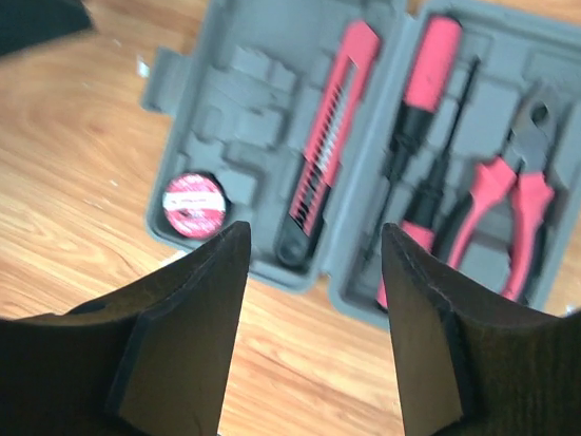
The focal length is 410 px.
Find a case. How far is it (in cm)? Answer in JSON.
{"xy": [314, 230], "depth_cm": 25.8}
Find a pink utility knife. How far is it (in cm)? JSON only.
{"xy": [330, 135], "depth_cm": 25.9}
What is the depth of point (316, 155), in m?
0.26
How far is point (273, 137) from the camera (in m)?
0.26
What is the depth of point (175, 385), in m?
0.08
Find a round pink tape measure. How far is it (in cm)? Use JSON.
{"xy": [195, 204], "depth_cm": 27.0}
